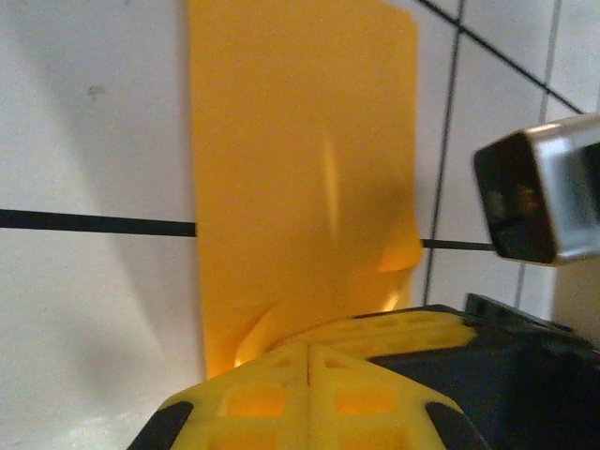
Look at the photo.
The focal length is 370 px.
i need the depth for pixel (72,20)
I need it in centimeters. It's roughly 8.2 cm from the lens.
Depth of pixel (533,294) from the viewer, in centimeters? Around 24.7 cm.
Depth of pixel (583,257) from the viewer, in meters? Depth: 0.102 m.
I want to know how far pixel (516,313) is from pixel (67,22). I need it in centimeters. Close to 15.2 cm.
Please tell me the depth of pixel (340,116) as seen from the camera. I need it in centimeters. Around 13.1 cm.
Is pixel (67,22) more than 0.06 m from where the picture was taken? yes
